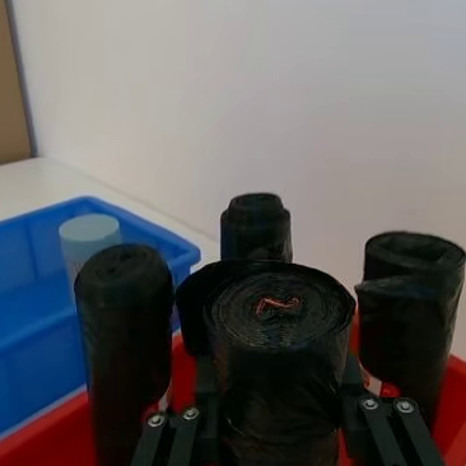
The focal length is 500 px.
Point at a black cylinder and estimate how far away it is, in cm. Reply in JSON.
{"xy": [410, 290], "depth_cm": 22.2}
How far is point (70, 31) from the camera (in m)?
0.65
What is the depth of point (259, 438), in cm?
14.1
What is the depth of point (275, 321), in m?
0.14
